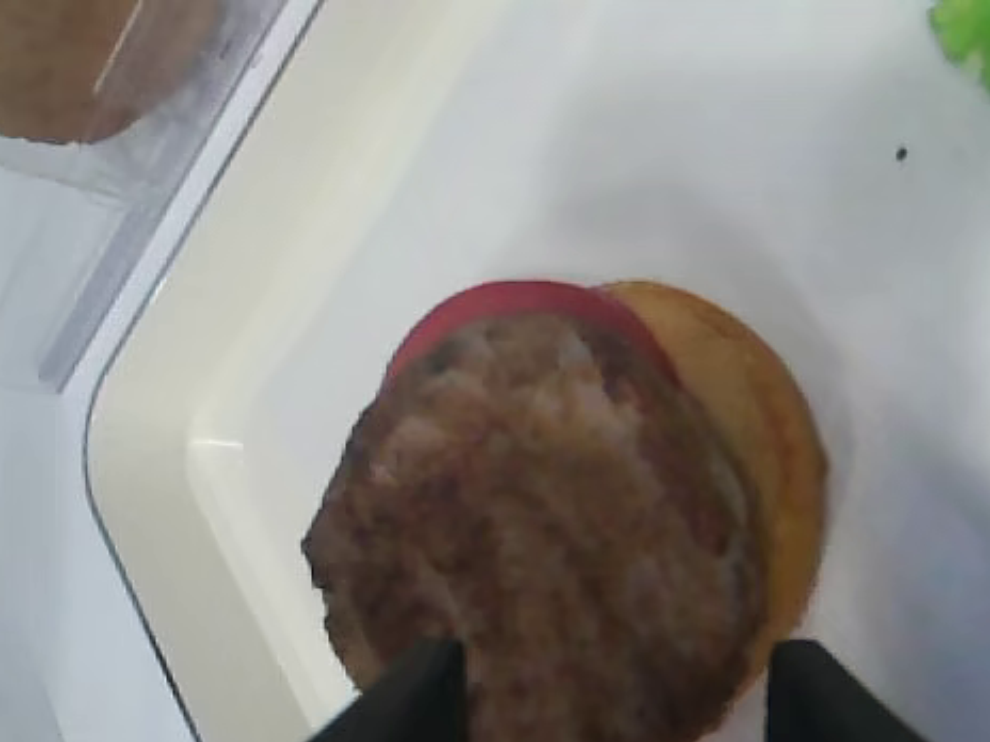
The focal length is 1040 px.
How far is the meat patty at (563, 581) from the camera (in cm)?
18.7
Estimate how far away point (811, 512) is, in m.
0.181
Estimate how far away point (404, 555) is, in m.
0.183
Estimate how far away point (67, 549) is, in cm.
33.7
